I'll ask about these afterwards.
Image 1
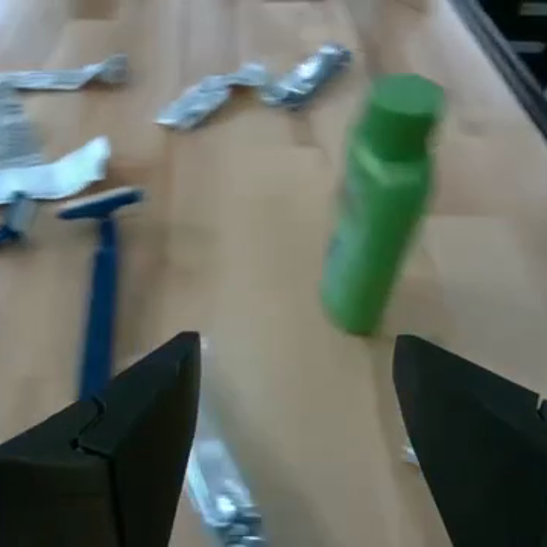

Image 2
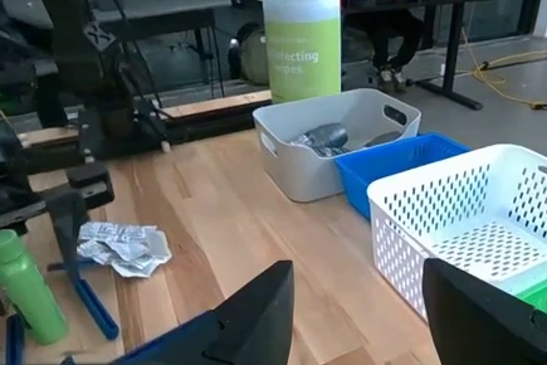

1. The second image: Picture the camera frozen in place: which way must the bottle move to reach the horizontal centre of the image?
Right.
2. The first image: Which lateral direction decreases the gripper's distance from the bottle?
Right.
